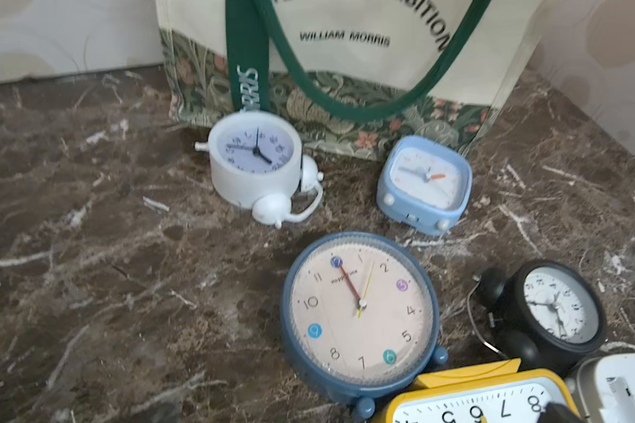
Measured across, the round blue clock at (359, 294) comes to 4.9 inches.
